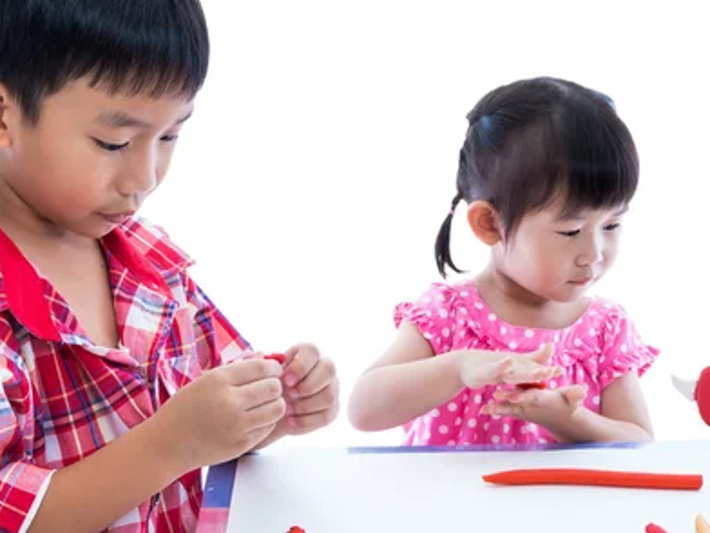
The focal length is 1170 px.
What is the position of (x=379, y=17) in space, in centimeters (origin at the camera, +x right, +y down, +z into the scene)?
(4, -39, 185)

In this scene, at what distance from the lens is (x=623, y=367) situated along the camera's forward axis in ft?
3.82

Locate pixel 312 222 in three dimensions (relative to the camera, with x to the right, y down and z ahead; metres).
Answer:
(-0.07, -0.07, 1.94)

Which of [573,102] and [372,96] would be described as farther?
[372,96]

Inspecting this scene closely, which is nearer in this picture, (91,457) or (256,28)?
(91,457)

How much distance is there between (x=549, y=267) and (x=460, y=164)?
174 millimetres

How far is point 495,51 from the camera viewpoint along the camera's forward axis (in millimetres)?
1849

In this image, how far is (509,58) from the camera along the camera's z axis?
1852 millimetres

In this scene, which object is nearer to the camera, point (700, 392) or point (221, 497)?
point (700, 392)

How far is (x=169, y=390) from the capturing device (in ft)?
3.03

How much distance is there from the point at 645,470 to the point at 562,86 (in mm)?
403

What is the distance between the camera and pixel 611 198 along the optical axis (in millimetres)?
1074

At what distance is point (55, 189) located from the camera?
834 mm

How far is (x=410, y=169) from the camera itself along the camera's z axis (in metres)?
1.92

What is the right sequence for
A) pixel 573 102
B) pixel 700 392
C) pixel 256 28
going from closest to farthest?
pixel 700 392, pixel 573 102, pixel 256 28

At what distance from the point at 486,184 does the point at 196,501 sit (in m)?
0.42

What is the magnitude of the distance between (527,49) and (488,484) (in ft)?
3.62

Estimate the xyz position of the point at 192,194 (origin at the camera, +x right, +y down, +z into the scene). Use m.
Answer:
(-0.26, -0.12, 1.91)

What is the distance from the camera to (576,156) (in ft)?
3.50

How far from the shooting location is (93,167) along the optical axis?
2.69ft

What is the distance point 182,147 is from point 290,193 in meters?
0.19

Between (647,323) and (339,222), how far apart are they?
55cm

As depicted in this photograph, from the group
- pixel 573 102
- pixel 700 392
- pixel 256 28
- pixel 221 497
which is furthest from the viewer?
pixel 256 28
